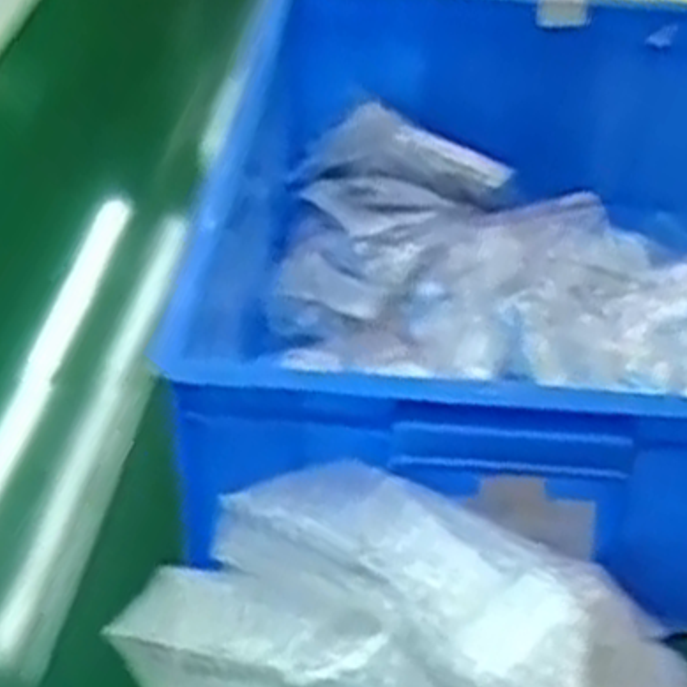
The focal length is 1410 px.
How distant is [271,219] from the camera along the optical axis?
38.44 inches

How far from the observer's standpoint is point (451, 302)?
89.1cm

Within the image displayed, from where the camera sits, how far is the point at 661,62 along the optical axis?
3.189 ft

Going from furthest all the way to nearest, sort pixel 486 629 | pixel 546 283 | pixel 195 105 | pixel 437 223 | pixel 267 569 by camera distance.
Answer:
1. pixel 195 105
2. pixel 437 223
3. pixel 546 283
4. pixel 267 569
5. pixel 486 629

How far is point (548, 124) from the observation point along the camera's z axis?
101.8cm

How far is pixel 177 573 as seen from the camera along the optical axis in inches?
26.96

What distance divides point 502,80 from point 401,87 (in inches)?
2.86

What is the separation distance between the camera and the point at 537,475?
0.68 metres

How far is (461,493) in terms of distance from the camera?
0.69m

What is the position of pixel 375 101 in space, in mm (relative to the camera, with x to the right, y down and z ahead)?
(23, -169, 1013)

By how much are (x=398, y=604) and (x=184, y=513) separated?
16.0 centimetres

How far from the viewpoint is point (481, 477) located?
2.229 ft

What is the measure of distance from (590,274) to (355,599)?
14.00 inches

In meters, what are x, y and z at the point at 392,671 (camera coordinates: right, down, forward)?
(0.020, 0.134, 0.565)

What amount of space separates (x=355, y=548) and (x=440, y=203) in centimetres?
44.1

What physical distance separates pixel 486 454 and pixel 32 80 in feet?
3.83

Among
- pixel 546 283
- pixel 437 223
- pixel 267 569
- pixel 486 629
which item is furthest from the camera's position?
pixel 437 223

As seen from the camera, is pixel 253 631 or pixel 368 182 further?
pixel 368 182

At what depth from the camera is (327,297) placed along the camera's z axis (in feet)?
3.12

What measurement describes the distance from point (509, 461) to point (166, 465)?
167 mm

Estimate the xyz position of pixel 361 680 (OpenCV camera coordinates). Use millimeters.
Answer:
(7, 137, 564)

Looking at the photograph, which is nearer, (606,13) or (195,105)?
(606,13)

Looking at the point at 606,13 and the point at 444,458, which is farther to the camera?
the point at 606,13
